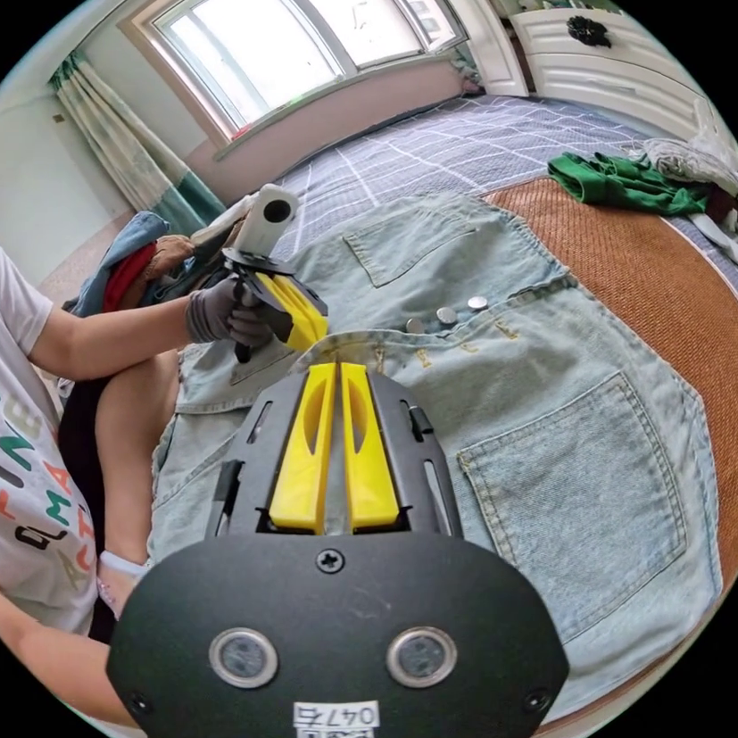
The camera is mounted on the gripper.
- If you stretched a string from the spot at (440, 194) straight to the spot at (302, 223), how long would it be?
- roughly 49.6 cm
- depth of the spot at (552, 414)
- roughly 20.9 cm
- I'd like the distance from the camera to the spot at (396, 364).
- roughly 27.0 cm
